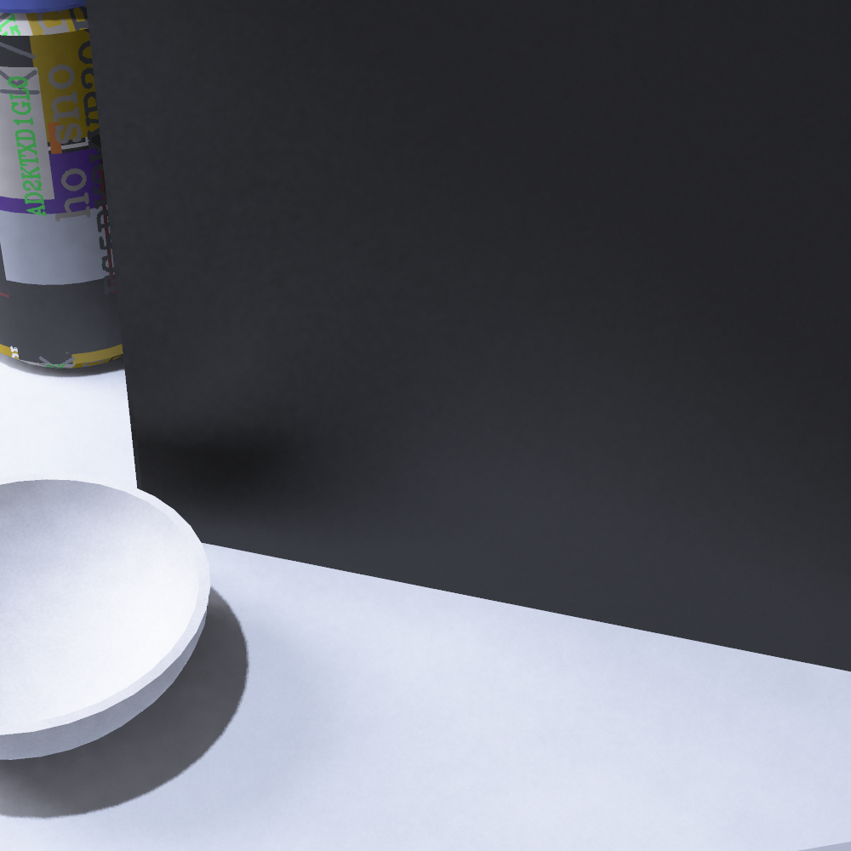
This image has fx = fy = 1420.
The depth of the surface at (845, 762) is 384 millimeters.
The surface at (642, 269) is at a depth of 348 millimeters.
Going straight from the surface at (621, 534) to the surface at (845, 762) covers 86 millimeters.
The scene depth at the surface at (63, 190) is 461 millimeters.
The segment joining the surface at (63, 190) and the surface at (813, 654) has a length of 275 millimeters.
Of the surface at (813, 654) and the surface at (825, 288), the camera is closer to the surface at (825, 288).
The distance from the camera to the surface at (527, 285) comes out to 358 millimeters.
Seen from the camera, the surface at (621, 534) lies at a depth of 400 millimeters.
